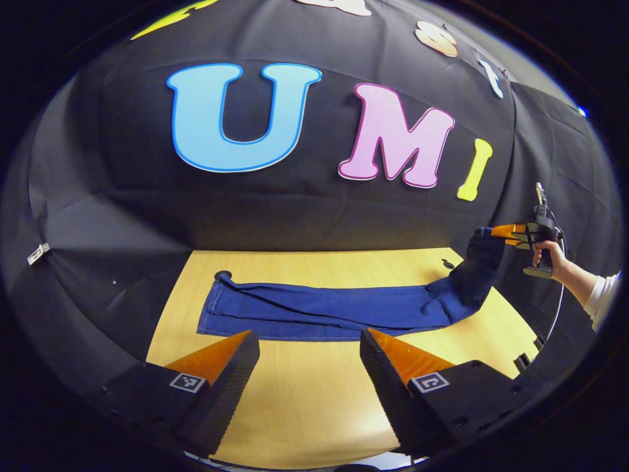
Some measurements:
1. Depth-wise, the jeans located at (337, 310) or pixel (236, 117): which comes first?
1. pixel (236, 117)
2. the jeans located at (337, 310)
1
